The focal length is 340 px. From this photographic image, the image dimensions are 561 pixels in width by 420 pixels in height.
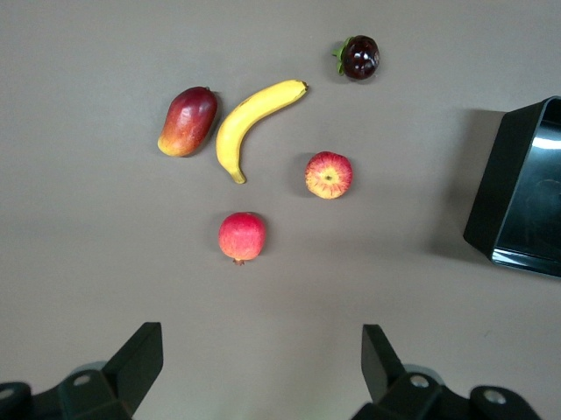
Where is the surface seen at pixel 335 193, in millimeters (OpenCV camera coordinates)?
(79, -31, 519)

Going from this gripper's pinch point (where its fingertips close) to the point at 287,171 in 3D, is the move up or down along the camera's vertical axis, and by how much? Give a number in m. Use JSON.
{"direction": "up", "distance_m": 0.135}

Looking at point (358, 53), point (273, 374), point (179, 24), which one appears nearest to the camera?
point (358, 53)

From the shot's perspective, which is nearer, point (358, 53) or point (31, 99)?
point (358, 53)

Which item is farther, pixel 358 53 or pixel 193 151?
pixel 193 151

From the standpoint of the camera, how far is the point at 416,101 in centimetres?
54.7

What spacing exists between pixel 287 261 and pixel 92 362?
0.437 metres

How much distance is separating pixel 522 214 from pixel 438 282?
0.594ft

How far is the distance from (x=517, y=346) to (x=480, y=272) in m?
0.167

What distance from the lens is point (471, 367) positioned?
2.079ft

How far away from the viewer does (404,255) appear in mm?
597

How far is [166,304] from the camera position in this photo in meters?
0.631

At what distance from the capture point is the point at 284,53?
540mm

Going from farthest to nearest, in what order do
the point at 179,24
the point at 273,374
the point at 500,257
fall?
the point at 273,374, the point at 500,257, the point at 179,24

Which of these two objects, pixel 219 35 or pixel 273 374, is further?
pixel 273 374

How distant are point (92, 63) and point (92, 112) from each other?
7.8 cm

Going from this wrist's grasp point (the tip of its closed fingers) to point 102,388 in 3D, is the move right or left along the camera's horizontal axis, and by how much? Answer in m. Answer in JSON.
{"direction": "left", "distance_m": 0.043}

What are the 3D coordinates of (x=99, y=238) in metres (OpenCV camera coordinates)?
(-0.332, 0.045, 0.610)

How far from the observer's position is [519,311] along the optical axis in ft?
2.003

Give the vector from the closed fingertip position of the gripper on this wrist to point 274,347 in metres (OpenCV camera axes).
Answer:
(-0.006, 0.191, 0.475)

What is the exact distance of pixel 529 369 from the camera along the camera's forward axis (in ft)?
2.070

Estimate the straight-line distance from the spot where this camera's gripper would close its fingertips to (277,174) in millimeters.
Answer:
433

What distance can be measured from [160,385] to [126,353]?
0.643 metres

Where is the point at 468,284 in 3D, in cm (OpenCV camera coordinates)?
(33.1, 12.7, 60.4)

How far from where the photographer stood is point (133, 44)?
543mm

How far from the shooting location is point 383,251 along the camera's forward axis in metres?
0.597

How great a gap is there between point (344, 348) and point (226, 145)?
1.397ft
